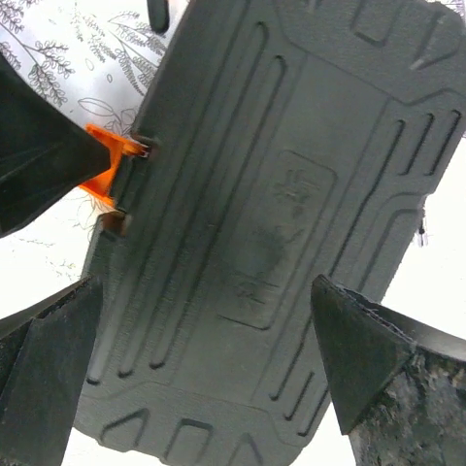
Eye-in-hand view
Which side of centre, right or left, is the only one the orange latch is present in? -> left
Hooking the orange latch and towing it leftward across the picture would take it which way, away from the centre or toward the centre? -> away from the centre
